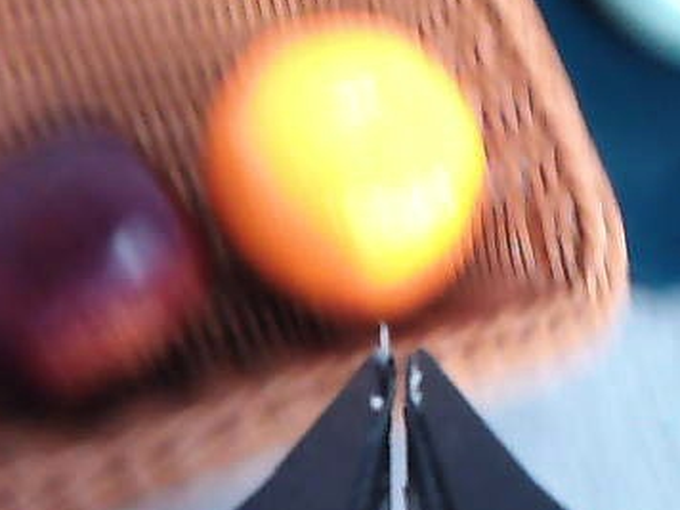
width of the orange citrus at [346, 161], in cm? About 7.7cm across.
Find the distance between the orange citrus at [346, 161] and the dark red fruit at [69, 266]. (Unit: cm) Around 6.9cm, point to point.
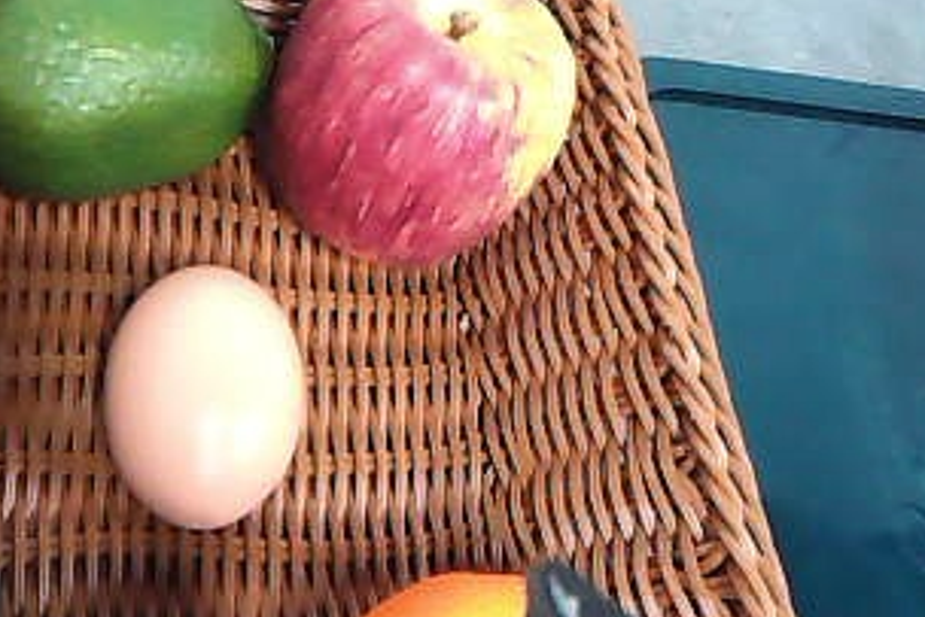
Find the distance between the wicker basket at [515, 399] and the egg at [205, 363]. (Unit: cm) Around 9.3cm, point to point.
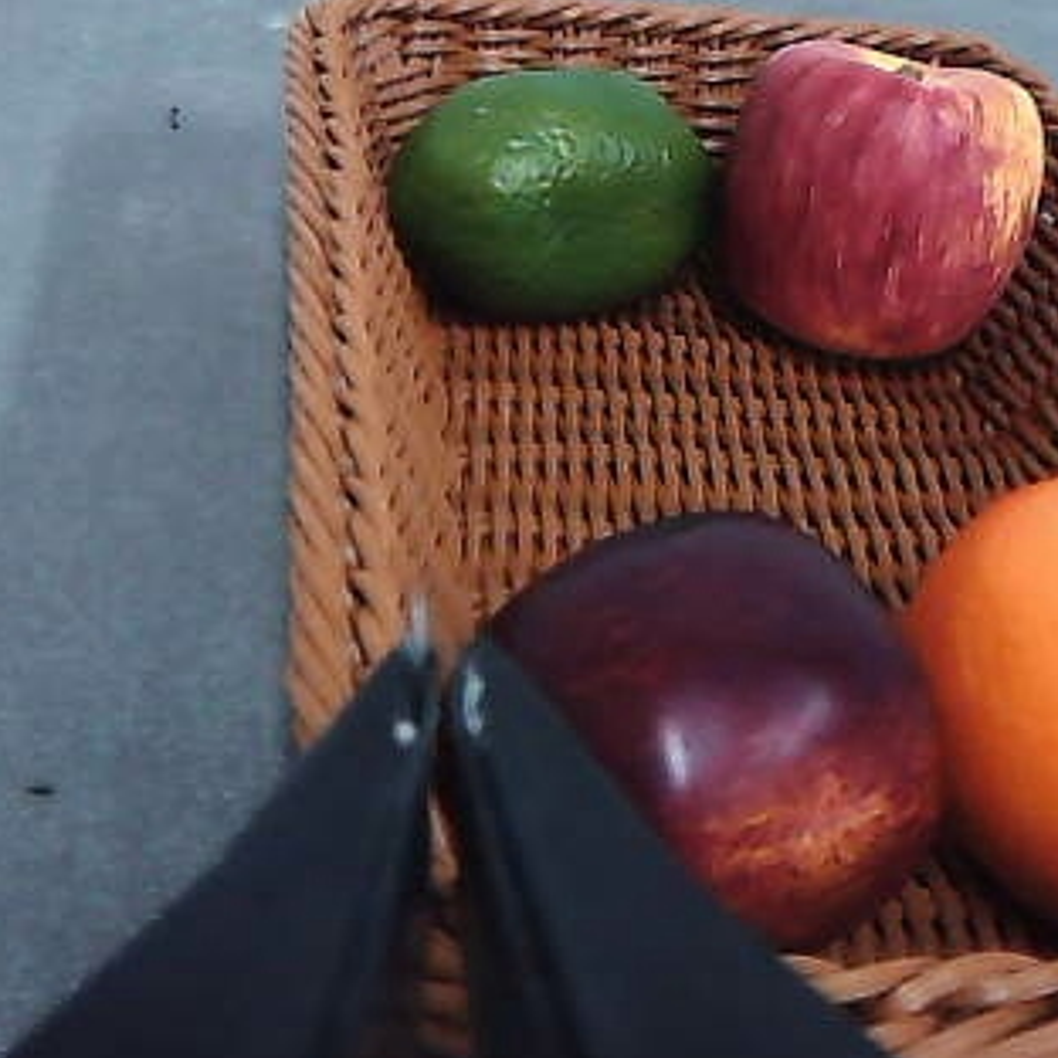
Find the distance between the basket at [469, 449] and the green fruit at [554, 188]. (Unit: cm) Around 6.1cm, point to point.
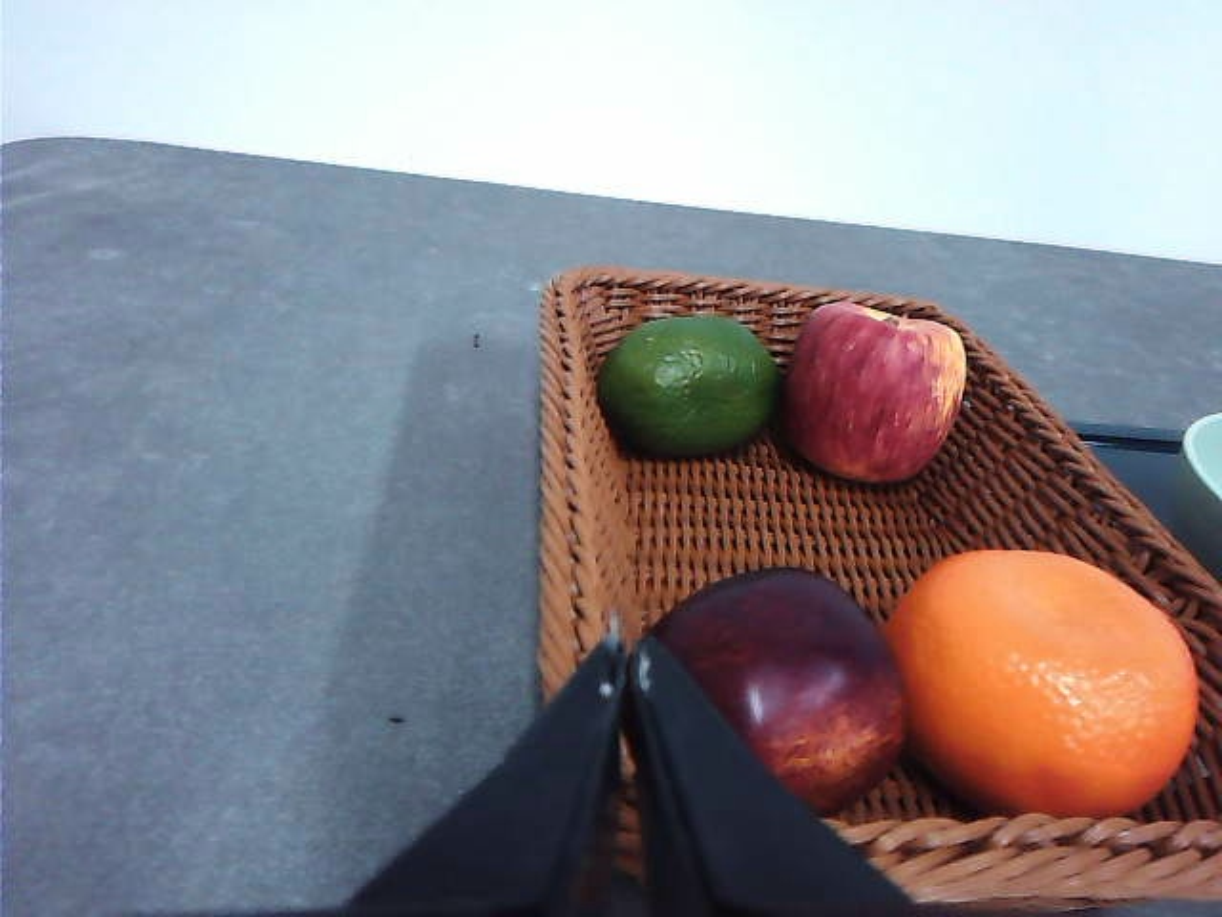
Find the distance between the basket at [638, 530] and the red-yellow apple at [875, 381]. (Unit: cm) Around 10.7cm, point to point.
